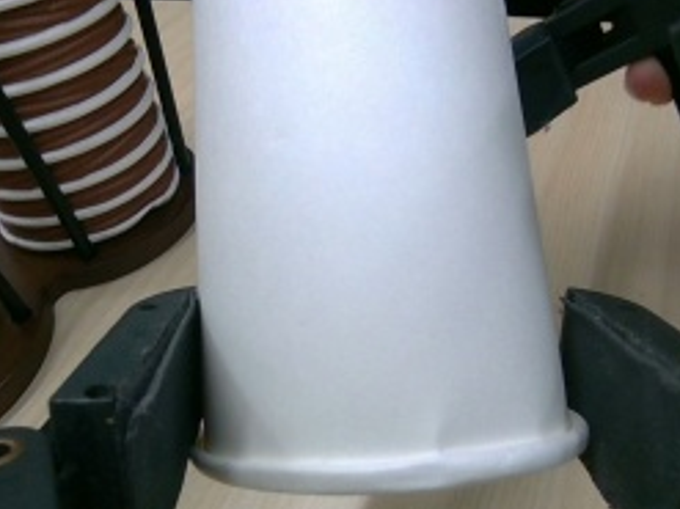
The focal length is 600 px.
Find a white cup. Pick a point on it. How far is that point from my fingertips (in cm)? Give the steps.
Where the fingertips would meet: at (383, 326), depth ≈ 11.4 cm
White cup: at (384, 383), depth ≈ 7.4 cm
Forward = object depth - fingertip depth = 7.4 - 11.4 = -4.0 cm
Right of the fingertips ≈ -0.3 cm
Down from the fingertips ≈ 0.5 cm
Total distance = √(forward² + right² + down²) = √((-4.0)² + (-0.3)² + 0.5²) = 4.0 cm
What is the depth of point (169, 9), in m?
0.47
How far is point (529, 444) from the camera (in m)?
0.08
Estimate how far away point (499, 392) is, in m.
0.08
